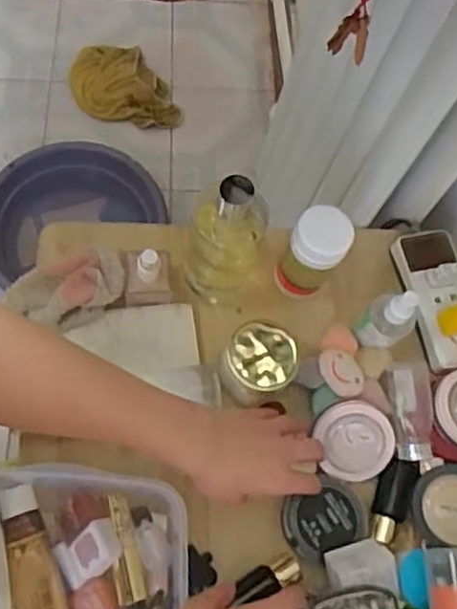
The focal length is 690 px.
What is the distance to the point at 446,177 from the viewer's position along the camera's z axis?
2.336 feet

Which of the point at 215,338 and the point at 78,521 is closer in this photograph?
the point at 78,521

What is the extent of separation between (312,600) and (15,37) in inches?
61.69

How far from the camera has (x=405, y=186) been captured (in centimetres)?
74.8

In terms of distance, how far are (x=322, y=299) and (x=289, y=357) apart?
0.424 ft

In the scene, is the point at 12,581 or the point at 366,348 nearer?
the point at 12,581

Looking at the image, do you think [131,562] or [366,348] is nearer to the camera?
[131,562]

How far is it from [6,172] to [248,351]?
99.1 cm

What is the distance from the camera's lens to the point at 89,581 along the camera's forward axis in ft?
1.87

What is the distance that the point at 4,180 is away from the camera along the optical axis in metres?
1.43

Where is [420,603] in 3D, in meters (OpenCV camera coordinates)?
(0.152, 0.236, 0.606)

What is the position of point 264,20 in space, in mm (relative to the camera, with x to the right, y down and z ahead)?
(95, -749, 1752)

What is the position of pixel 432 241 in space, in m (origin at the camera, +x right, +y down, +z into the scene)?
(0.207, -0.067, 0.720)

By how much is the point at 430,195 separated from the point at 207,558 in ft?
1.37

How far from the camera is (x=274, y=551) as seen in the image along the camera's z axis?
0.65 m

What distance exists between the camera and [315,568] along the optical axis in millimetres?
626

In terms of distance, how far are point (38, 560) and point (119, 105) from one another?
1324mm

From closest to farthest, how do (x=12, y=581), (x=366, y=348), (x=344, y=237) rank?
(x=12, y=581), (x=344, y=237), (x=366, y=348)

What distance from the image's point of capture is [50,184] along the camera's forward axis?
1.42 metres

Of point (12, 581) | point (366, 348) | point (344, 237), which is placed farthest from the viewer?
point (366, 348)

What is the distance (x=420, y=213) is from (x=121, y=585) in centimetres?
47.0

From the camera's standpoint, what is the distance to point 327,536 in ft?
2.09

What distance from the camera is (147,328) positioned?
686 millimetres
